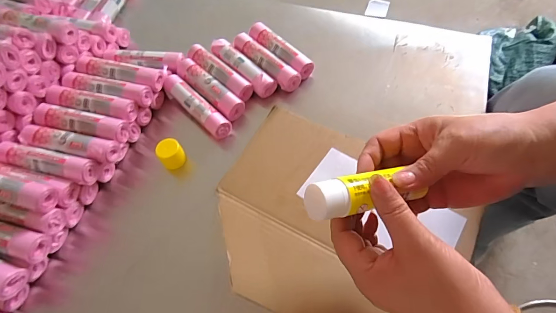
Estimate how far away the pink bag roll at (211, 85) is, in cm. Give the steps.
Opposite edges: (178, 63), (241, 115)
Actual span ~ 11.5 cm
Apparent span = sqrt((241 - 178)**2 + (115 - 63)**2) = 82 px
Focal length ~ 320 px
Distance = focal length * actual span / apparent span = 320 * 11.5 / 82 = 44.9 cm
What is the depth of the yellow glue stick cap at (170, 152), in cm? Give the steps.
Opposite edges: (161, 140), (181, 167)
Actual span ~ 4.2 cm
Apparent span = sqrt((181 - 161)**2 + (167 - 140)**2) = 34 px
Distance = focal length * actual span / apparent span = 320 * 4.2 / 34 = 39.5 cm
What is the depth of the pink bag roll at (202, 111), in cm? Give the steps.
Opposite edges: (164, 78), (228, 135)
Actual span ~ 11.5 cm
Apparent span = sqrt((228 - 164)**2 + (135 - 78)**2) = 86 px
Distance = focal length * actual span / apparent span = 320 * 11.5 / 86 = 42.8 cm
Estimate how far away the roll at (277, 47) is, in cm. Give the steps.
Opposite edges: (252, 24), (311, 74)
Actual span ~ 11.4 cm
Apparent span = sqrt((311 - 252)**2 + (74 - 24)**2) = 77 px
Distance = focal length * actual span / apparent span = 320 * 11.4 / 77 = 47.4 cm
